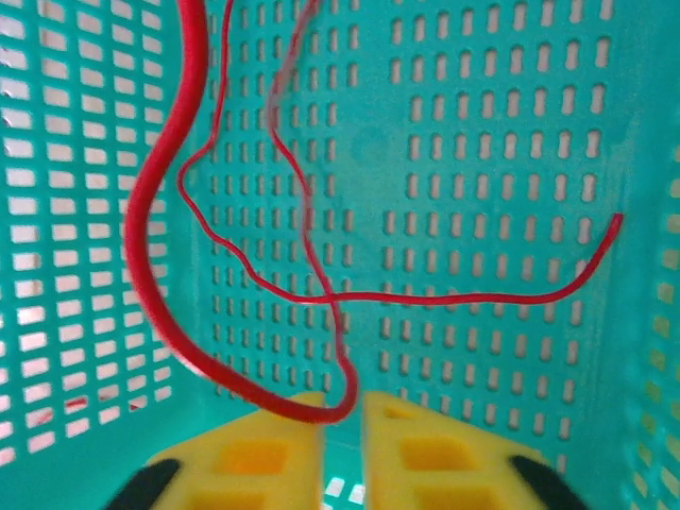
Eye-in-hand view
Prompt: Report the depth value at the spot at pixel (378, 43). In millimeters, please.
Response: approx. 165 millimeters

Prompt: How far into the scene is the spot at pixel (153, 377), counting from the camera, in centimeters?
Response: approx. 20.9 centimeters

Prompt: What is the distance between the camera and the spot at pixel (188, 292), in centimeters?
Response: approx. 21.1 centimeters

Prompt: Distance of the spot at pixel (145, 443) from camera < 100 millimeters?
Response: nope

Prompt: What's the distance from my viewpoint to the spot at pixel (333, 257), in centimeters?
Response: approx. 18.4 centimeters

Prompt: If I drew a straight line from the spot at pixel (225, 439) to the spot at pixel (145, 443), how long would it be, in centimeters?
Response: approx. 15.9 centimeters

